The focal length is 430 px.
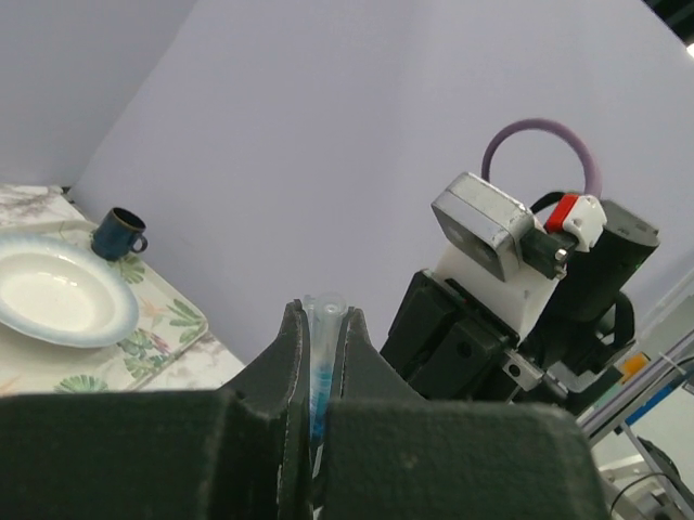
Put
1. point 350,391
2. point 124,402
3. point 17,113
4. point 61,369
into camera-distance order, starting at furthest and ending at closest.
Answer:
point 17,113 > point 61,369 > point 350,391 > point 124,402

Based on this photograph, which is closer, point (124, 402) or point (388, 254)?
point (124, 402)

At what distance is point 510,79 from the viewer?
0.721 metres

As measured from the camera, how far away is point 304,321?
4.94 inches

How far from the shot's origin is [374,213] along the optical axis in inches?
30.76

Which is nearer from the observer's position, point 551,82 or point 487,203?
point 487,203

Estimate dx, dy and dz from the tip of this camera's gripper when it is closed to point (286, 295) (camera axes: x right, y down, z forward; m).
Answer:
(-0.115, 0.039, 0.672)

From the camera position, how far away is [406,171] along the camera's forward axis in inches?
30.12

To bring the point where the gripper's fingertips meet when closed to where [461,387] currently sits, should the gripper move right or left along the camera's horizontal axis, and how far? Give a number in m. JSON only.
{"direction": "right", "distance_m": 0.058}

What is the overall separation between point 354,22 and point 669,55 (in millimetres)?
523

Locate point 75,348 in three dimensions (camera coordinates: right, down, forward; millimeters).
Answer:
(-356, 108, 545)

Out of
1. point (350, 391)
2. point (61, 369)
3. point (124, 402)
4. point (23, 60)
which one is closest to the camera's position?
point (124, 402)

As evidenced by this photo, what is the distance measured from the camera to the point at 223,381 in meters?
0.715

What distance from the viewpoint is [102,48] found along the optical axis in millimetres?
687

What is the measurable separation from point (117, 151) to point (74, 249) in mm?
304

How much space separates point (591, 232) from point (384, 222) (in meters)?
0.608

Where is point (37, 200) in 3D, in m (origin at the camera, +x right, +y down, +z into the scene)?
(-0.554, -0.114, 0.744)

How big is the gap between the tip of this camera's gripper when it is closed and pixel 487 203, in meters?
0.086

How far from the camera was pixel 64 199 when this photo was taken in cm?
80.6

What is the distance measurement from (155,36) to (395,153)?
48.1cm

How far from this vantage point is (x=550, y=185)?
2.434 feet

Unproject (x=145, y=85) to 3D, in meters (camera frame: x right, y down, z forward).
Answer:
(-0.397, -0.351, 0.818)

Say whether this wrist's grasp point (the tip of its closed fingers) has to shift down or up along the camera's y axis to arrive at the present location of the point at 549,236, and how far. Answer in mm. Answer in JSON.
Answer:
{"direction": "up", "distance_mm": 30}

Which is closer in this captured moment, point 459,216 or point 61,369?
point 459,216

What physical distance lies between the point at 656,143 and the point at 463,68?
1.142 feet

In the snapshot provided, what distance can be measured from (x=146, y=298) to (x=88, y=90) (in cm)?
37.4

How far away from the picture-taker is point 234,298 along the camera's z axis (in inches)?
32.97
